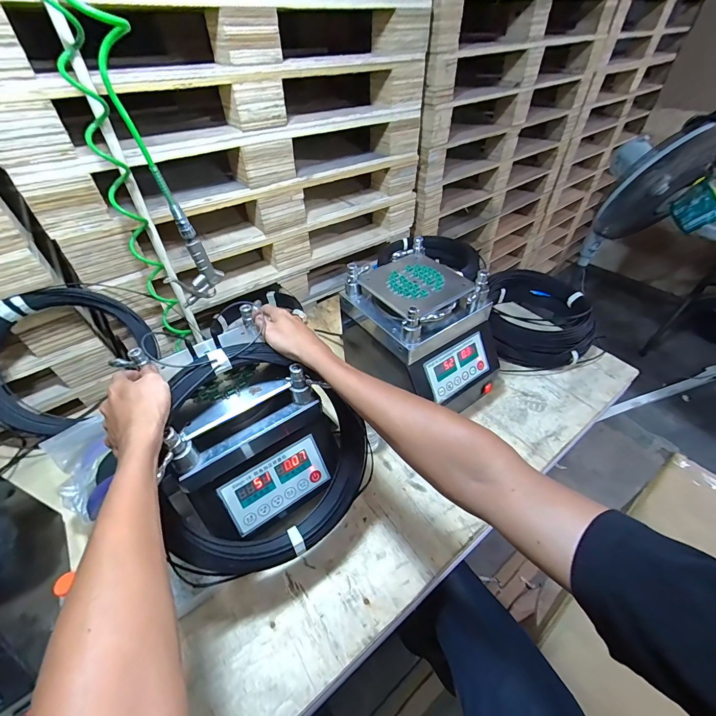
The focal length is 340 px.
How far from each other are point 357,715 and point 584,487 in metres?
1.12

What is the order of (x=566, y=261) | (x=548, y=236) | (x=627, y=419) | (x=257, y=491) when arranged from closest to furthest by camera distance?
(x=257, y=491) < (x=627, y=419) < (x=548, y=236) < (x=566, y=261)

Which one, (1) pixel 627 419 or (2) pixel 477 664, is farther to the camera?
(1) pixel 627 419

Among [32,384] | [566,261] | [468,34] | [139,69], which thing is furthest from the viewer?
[566,261]

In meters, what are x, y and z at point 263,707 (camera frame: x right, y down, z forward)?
(-0.125, 0.460, 0.450)

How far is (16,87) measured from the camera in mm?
560

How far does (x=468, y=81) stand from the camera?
134.6 cm

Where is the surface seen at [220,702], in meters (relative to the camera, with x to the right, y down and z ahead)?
(-0.181, 0.457, 0.453)

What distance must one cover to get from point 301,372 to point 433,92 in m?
0.98

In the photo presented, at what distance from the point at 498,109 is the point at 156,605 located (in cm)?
163.8

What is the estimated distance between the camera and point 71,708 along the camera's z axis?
17.8 cm

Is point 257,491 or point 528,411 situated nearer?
point 257,491

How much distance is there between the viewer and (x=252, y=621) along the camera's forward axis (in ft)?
1.69

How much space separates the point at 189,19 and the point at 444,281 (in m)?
1.00

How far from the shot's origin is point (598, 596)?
225 mm

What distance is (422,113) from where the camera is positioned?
1.02 meters

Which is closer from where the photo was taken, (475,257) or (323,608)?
(323,608)

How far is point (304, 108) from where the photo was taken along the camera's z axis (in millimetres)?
975

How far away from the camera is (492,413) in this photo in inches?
29.95

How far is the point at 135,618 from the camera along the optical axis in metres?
0.22

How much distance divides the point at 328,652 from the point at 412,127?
124.7cm

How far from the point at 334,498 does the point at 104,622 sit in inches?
13.25

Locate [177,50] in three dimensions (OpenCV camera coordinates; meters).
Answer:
(-0.504, -0.860, 0.956)
